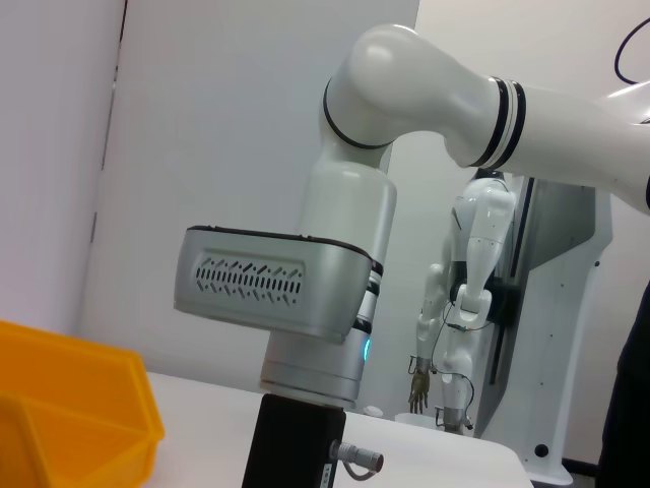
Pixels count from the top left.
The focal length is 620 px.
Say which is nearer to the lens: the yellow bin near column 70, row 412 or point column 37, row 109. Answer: The yellow bin near column 70, row 412
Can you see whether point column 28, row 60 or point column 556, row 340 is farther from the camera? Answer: Point column 556, row 340
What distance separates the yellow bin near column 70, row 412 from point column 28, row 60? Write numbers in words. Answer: Thirty-seven centimetres
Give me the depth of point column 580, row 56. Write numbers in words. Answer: Two hundred sixty centimetres
